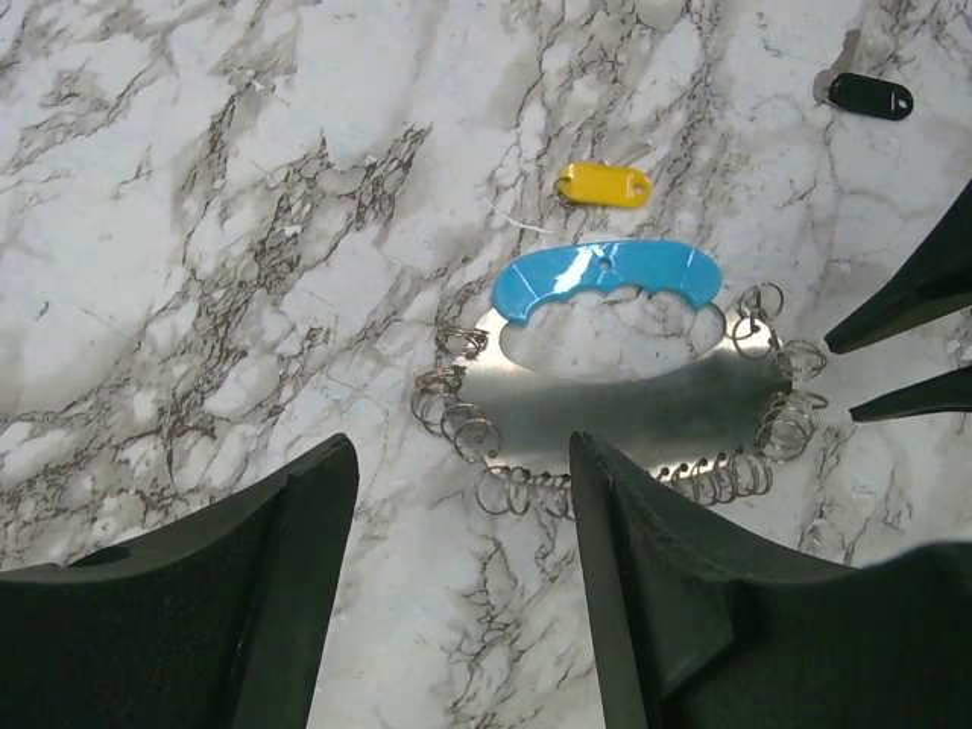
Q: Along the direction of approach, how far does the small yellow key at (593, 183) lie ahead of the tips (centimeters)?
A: Around 19.2 cm to go.
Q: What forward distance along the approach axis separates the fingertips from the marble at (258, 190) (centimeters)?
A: Approximately 19.0 cm.
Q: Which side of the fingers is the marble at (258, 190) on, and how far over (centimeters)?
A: Best guess: 11.2 cm left.
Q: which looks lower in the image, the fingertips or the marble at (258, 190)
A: The fingertips are lower in the image.
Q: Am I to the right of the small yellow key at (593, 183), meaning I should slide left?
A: no
